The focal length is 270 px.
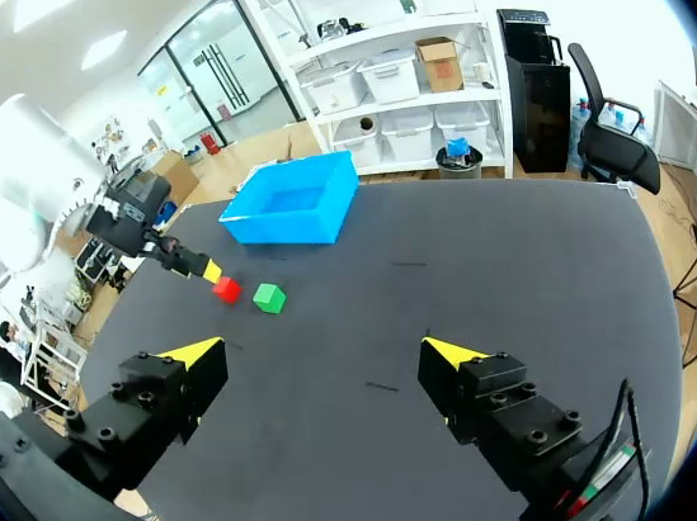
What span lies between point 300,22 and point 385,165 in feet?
3.98

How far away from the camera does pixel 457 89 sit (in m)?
1.05

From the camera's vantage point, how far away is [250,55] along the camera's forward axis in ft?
8.42

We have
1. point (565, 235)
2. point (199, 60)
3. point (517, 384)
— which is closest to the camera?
point (517, 384)

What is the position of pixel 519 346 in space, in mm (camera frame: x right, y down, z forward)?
(176, 90, 225)

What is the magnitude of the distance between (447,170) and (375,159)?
1.706 ft

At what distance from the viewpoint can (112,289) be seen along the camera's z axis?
2.40m

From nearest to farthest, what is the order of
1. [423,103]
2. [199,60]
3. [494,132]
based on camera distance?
1. [423,103]
2. [494,132]
3. [199,60]

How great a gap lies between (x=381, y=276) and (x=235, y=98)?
3.99 meters

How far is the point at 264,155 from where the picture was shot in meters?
2.72

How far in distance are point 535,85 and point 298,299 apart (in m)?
1.55

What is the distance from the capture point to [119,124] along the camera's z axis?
9.538 ft

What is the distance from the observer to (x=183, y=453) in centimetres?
24.8

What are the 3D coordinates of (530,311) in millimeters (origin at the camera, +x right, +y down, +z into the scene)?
(199, 57, 242)

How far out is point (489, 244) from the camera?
0.32 metres

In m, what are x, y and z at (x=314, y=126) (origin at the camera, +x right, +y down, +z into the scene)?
(-0.199, -0.808, 1.463)

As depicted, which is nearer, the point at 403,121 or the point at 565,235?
the point at 565,235

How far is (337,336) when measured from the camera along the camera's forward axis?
31.2 cm

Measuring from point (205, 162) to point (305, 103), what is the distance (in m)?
3.05

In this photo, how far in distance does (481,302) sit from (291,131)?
3.26m

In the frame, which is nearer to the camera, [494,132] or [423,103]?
[423,103]

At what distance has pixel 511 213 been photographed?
332 millimetres

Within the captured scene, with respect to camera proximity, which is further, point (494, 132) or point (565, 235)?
point (494, 132)
